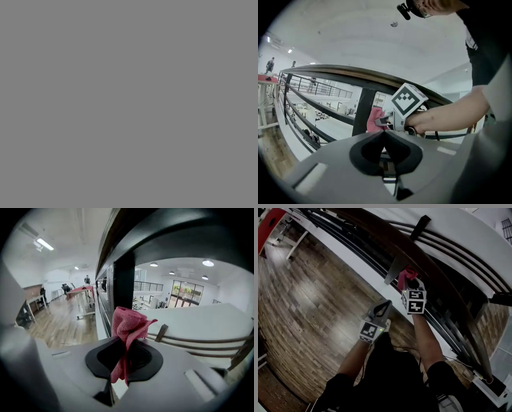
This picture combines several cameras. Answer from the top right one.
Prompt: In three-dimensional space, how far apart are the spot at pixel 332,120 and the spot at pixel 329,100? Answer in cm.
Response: 305.6

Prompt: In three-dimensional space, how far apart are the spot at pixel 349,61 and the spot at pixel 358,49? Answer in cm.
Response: 152.0

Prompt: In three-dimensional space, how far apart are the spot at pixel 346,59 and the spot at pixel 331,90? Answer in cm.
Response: 253.1

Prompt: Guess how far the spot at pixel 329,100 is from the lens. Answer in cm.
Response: 348.1

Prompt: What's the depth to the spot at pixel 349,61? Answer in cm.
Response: 347.6

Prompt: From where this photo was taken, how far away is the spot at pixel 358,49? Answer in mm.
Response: 2478

